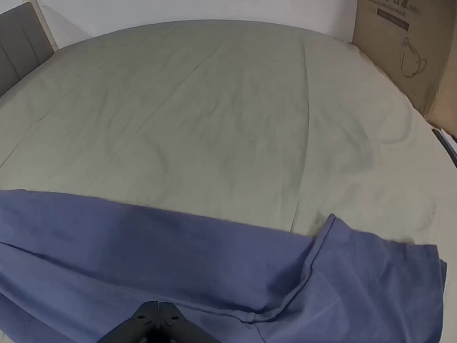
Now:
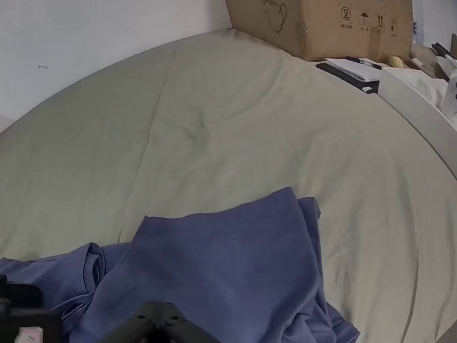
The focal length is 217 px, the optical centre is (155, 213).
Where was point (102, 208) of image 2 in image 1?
[262, 176]
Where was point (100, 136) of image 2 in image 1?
[240, 87]
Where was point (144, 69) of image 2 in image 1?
[272, 40]
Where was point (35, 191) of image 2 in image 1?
[139, 115]
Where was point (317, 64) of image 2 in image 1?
[433, 129]
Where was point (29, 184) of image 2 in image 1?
[127, 103]
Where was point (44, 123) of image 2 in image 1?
[140, 47]
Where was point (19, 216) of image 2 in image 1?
[110, 137]
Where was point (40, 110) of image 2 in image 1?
[130, 35]
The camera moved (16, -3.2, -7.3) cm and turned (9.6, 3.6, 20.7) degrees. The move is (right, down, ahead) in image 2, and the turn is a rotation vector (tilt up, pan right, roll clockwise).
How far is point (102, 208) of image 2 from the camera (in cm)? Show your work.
Same point in image 1: (262, 176)
Lens distortion: too large to triangulate
Depth by eye ≈ 29.7 cm
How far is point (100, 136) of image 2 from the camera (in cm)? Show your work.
Same point in image 1: (240, 87)
Lens distortion: too large to triangulate
Depth by eye ≈ 42.0 cm
